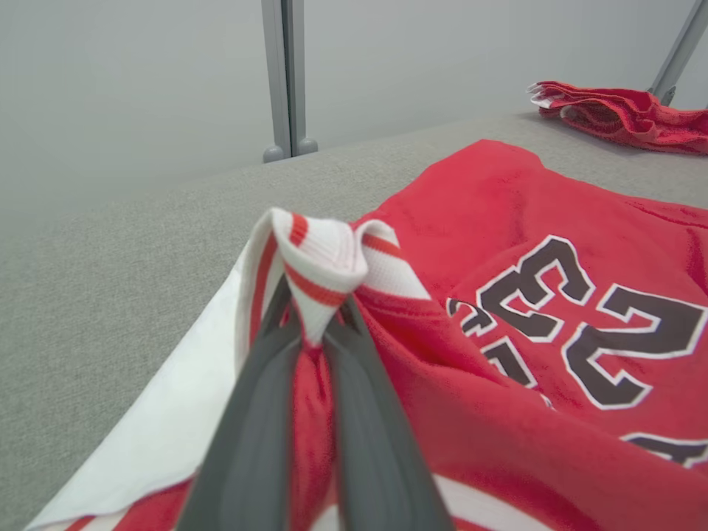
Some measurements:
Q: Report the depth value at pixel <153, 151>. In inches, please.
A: 21 in
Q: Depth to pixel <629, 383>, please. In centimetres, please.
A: 17 cm
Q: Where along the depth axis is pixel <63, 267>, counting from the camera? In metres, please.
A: 0.24 m
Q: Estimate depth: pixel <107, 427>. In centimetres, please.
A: 16 cm
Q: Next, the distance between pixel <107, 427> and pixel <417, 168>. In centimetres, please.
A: 32 cm
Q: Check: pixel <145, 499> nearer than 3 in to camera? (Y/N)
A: N
